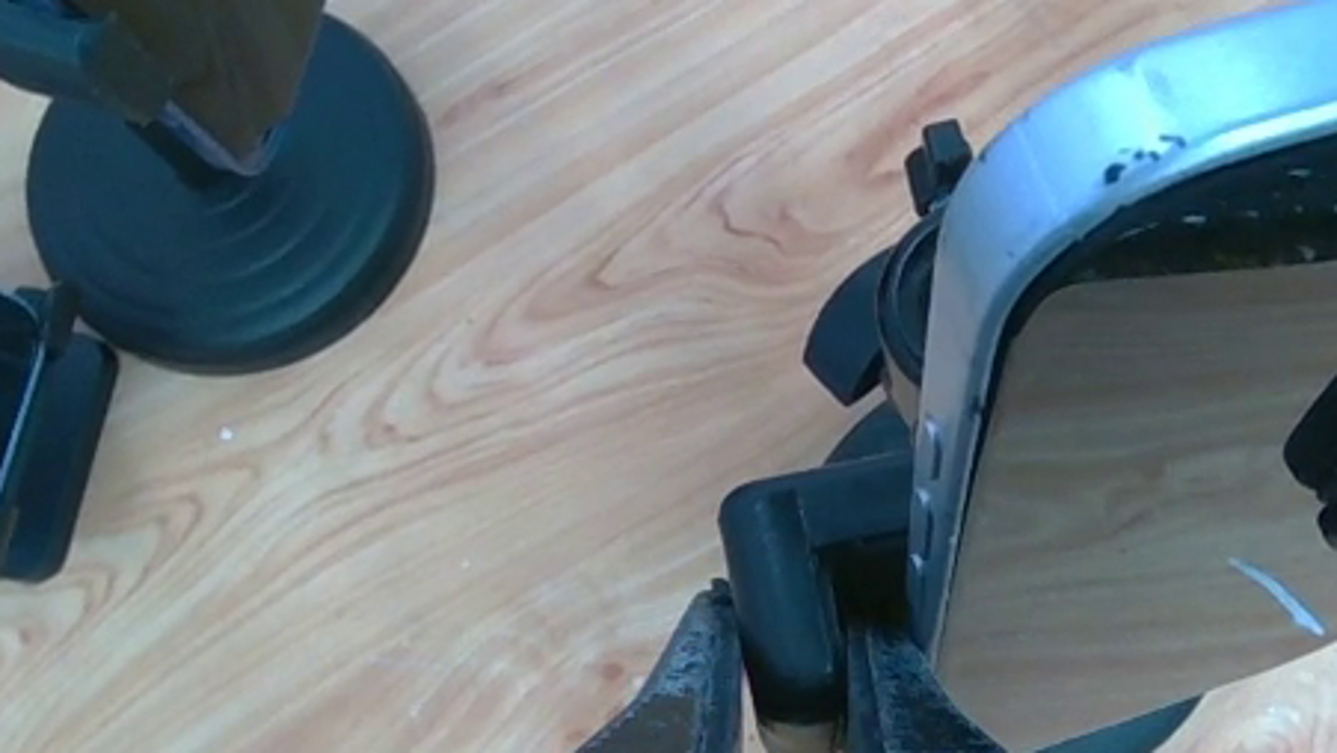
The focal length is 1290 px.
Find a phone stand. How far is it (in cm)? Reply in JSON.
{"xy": [229, 268], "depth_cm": 34.9}
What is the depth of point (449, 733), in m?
0.337
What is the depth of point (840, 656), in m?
0.122
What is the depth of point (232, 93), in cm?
22.6
